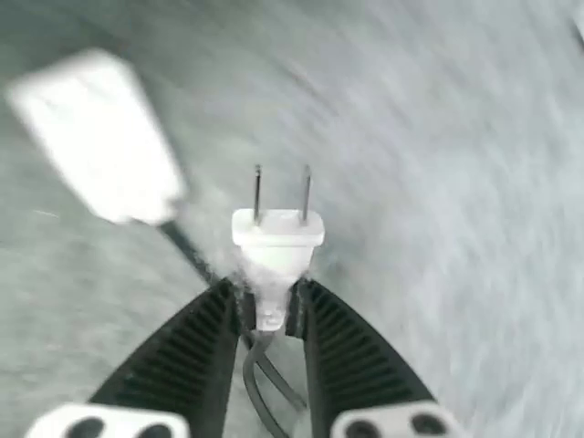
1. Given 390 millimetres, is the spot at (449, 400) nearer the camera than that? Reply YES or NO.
YES
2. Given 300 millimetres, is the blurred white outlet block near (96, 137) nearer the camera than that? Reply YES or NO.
YES
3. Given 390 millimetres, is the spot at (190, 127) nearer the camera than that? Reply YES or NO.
YES
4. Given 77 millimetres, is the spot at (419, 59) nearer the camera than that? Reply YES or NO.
NO
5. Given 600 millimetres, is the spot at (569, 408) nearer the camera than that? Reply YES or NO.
YES
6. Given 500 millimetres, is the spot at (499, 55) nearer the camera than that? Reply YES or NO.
YES
